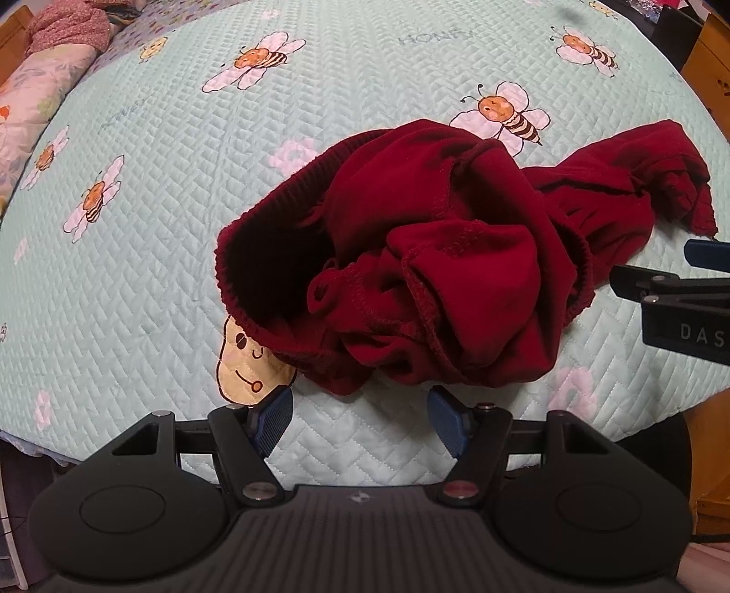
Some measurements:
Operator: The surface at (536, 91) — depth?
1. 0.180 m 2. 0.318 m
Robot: 2. 0.318 m
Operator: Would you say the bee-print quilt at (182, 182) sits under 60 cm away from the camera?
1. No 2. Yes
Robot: 2. Yes
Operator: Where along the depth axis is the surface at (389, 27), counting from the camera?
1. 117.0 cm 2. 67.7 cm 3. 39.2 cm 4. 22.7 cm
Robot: 3. 39.2 cm
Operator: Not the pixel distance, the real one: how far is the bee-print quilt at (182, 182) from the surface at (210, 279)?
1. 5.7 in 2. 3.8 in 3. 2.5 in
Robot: 1. 5.7 in
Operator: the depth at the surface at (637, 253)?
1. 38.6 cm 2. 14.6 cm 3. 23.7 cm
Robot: 3. 23.7 cm
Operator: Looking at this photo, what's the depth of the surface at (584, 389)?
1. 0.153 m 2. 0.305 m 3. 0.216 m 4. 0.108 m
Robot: 3. 0.216 m
